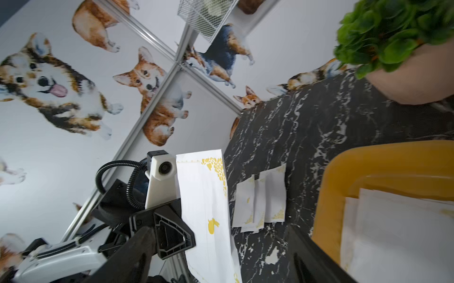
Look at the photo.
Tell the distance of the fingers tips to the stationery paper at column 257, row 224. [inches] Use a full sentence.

The stationery paper at column 257, row 224 is located 13.9 inches from the end effector's fingertips.

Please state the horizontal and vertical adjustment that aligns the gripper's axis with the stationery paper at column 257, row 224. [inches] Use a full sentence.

The sideways and vertical offset from the gripper's axis to the stationery paper at column 257, row 224 is 3.7 inches right and 10.5 inches down.

